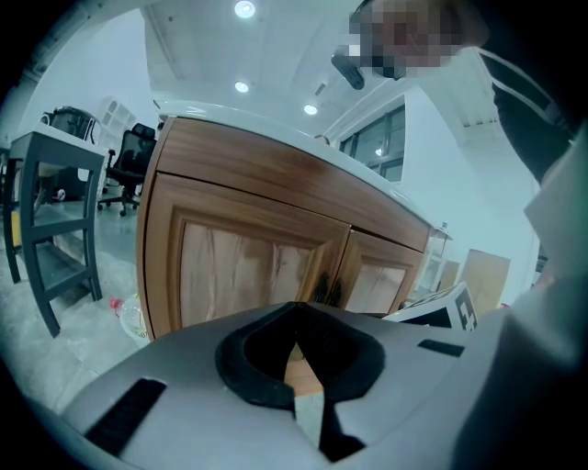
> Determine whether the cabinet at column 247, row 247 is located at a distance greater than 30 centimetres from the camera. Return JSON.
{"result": false}
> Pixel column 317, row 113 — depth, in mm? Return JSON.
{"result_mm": 4347}
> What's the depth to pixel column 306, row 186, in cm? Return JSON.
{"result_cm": 17.3}
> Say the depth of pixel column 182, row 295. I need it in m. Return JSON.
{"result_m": 0.150}
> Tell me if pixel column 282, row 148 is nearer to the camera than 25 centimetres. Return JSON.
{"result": true}
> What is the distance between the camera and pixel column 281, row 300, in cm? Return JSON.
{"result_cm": 19.1}
